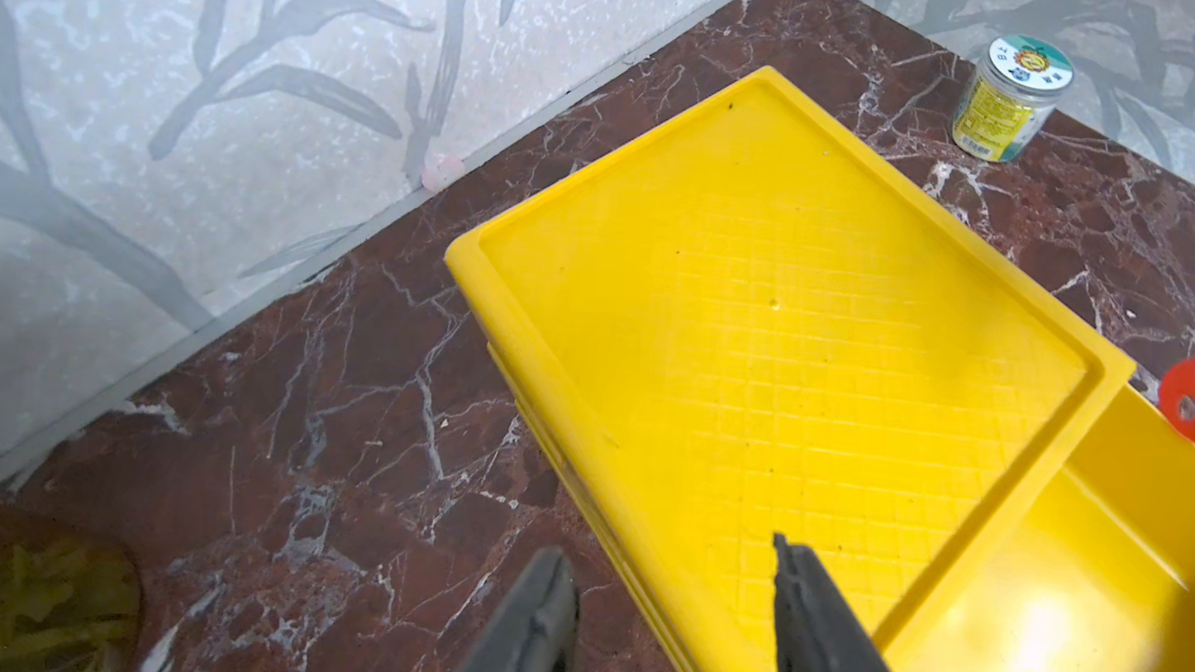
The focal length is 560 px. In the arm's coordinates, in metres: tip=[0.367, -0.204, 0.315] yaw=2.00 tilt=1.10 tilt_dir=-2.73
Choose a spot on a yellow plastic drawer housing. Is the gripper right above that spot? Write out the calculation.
Yellow plastic drawer housing: pixel (778, 355)
Going straight down, the gripper lands at: (664, 626)
Offset right in the picture: about 0.043 m
Offset up in the picture: about 0.082 m
Picture right, in the arm's axes = (cos(yaw), sin(yaw)) = (cos(2.00), sin(2.00)) = (-0.416, 0.909)
Picture up, in the arm's axes = (-sin(yaw), cos(yaw)) = (-0.909, -0.416)
Move = offset right * picture right + offset up * picture up = 0.043 * (-0.416, 0.909) + 0.082 * (-0.909, -0.416) = (-0.092, 0.005) m
Goal = tip + move = (0.367, -0.204) + (-0.092, 0.005) = (0.275, -0.199) m
Distance to move = sqrt((-0.092)^2 + 0.005^2) = 0.092 m
Lined up (within 0.02 m)? 0.092 >= 0.02, so no
